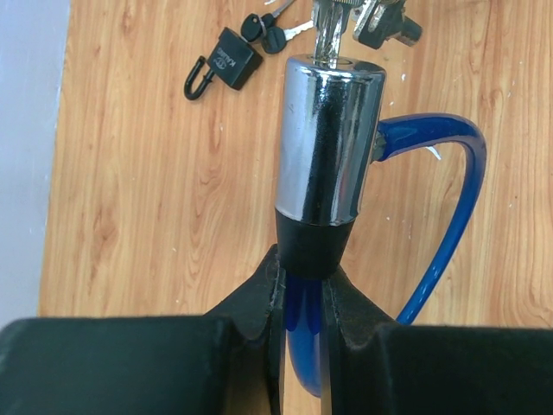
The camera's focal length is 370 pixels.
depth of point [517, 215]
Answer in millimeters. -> about 287 mm
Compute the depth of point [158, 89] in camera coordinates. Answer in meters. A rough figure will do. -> about 0.52 m
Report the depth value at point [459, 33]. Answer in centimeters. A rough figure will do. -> about 32 cm
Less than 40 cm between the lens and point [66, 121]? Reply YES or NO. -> NO
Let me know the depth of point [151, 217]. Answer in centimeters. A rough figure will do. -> about 51 cm
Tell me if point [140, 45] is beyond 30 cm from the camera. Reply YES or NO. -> YES
